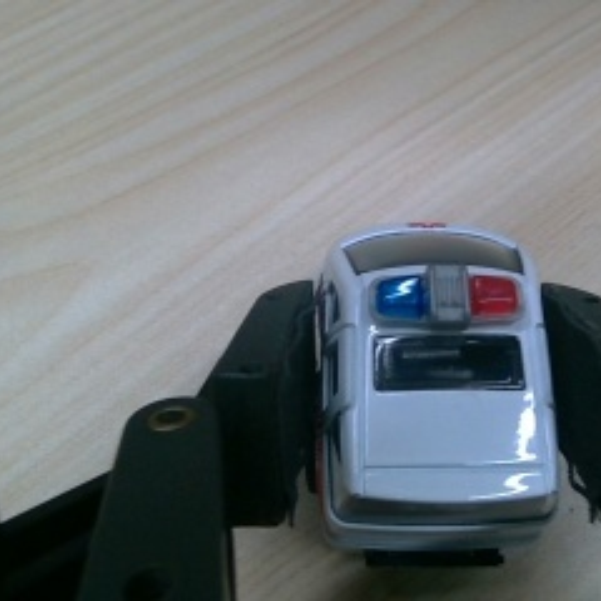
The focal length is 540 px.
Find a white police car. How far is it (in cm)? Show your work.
Pixel: (436, 429)
Opposite edges: (436, 224), (436, 549)
Size in the image = 549 − 224 = 325 px
Real size ≈ 5.0 cm
Distance from the camera = focal length × real size / size in the image = 540 × 5.0 / 325 = 8.3 cm
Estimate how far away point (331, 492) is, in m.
0.076
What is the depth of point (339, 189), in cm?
13.2
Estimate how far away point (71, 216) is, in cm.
12.7
